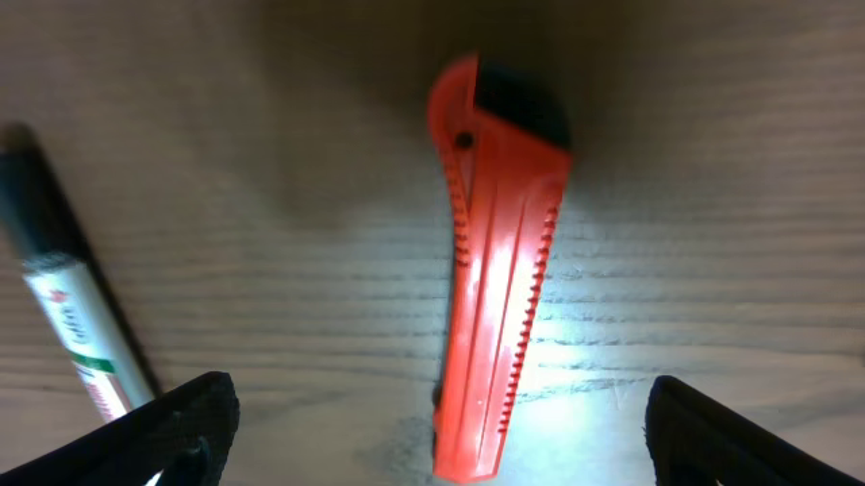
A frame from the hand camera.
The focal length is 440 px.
[request] how far forward along the gripper's pointing direction is the red cutter at (496, 119) relative to the finger tips
Answer in centimeters. Tell me briefly.
[reply] 4.1 cm ahead.
[request] to point at the red cutter at (496, 119) how must the gripper move in left right and up down
Answer in centimeters. Tell me briefly.
[reply] Shift it 1.6 cm to the right and 5.2 cm up.
[request] How far does the arm still need to advance before the fingertips are even with the marker at (64, 278)? Answer in centimeters. Tell me briefly.
[reply] Around 4.7 cm to go.
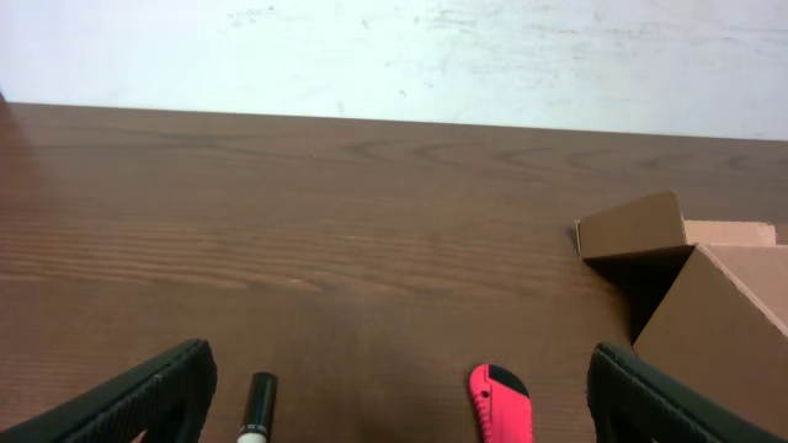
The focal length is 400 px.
[request] how far forward along the gripper's pointing direction is the marker at (259, 414) relative to the finger tips
Answer in centimeters. Tell me briefly.
[reply] 8.5 cm ahead.
[request] to point at the marker at (259, 414) how must the gripper move in left right and up down
Answer in centimeters. Tell me briefly.
[reply] Shift it 7.8 cm to the left and 12.7 cm down.
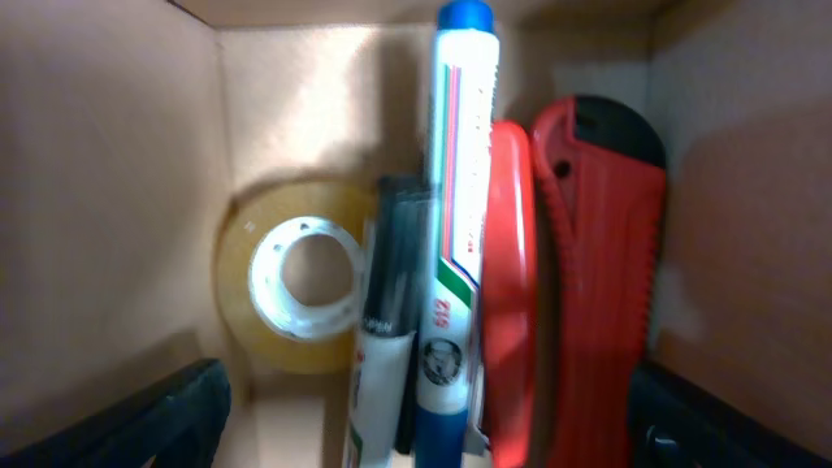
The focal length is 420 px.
[request] how far forward along the gripper's pointing direction is the red cutter at (596, 144) relative to the finger tips
Answer in centimeters. Tell me briefly.
[reply] 4.4 cm ahead.
[request] to point at the red cutter at (596, 144) how must the gripper move in left right and up down
Answer in centimeters. Tell me briefly.
[reply] Shift it 4.9 cm to the right and 4.3 cm up.
